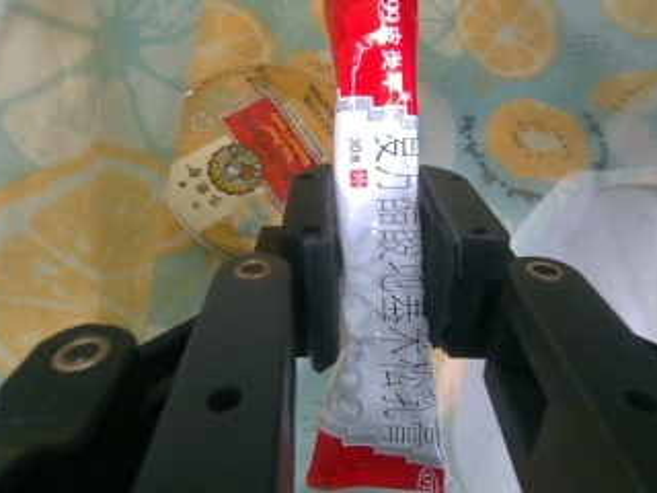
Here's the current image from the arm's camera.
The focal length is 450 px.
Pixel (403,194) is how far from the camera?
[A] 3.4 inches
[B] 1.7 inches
A
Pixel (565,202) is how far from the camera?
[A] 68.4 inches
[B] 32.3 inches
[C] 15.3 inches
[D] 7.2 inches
D
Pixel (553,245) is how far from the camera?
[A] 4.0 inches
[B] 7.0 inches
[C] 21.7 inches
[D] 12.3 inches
B
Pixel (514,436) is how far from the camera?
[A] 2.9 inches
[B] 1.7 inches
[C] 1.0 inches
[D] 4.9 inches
A
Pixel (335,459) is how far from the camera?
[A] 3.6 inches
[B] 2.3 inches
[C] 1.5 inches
A
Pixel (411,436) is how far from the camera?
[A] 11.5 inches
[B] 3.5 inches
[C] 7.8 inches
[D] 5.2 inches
B
